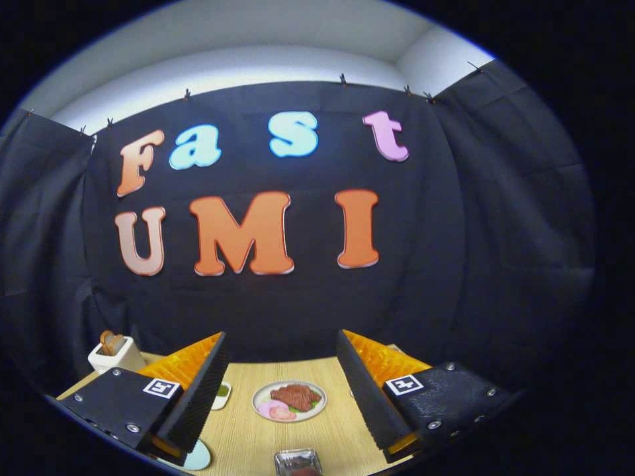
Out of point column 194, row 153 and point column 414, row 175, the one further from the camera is point column 414, row 175.
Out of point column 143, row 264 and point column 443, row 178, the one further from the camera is point column 443, row 178.
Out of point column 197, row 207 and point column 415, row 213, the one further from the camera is point column 415, row 213.
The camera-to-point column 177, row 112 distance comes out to 64.6 cm.
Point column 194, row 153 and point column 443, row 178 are 101.7 cm apart.
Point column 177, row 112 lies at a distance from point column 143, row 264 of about 77.8 cm.
